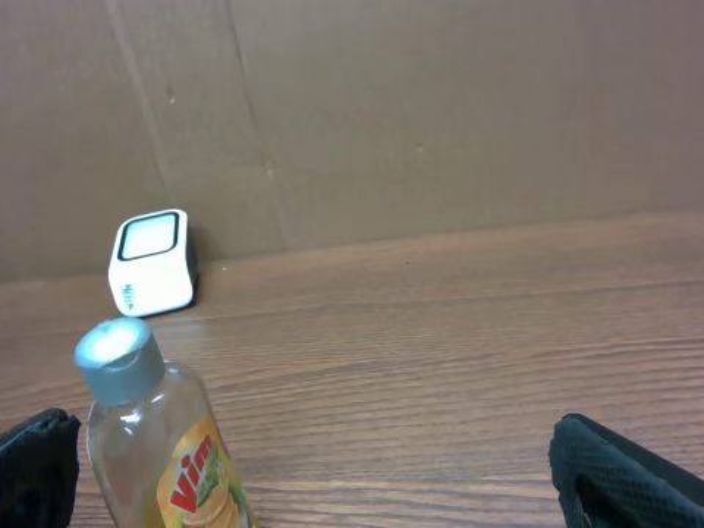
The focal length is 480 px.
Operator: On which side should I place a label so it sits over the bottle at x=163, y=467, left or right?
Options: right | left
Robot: left
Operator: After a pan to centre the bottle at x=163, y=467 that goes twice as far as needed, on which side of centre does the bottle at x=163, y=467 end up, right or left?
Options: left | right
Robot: right
